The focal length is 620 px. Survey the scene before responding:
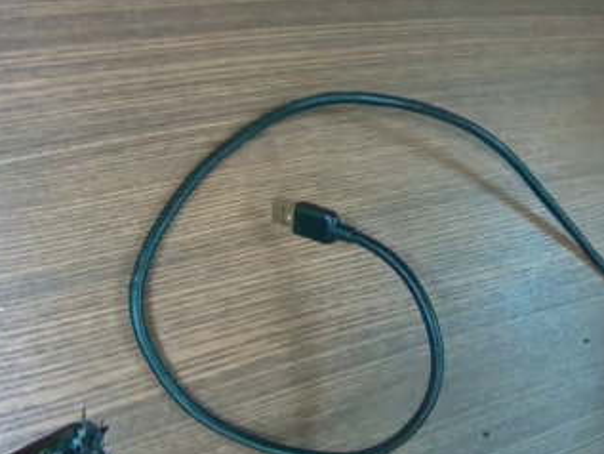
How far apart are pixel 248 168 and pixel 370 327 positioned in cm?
9.5

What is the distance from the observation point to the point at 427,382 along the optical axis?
0.30 m

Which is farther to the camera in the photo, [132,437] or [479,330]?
[479,330]

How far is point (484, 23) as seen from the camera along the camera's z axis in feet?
1.12

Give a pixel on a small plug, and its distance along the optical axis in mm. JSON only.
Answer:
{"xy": [315, 222], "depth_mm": 290}

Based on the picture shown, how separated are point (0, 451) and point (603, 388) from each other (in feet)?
0.97

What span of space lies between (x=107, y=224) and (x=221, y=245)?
48 millimetres

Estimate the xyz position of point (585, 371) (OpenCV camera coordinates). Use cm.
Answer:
(16.2, 8.2, 33.0)

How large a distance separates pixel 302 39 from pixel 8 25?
0.408ft

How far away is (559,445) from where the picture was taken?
1.047ft

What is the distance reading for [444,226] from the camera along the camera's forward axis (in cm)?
31.9

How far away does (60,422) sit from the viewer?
0.26m

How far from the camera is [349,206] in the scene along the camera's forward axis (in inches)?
12.06

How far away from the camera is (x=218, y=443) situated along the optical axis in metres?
0.28

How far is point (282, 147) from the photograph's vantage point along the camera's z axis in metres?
0.30

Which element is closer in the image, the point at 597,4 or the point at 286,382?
the point at 286,382

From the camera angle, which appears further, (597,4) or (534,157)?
(597,4)

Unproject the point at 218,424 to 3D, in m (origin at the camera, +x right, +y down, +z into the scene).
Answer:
(-0.035, 0.085, 0.275)
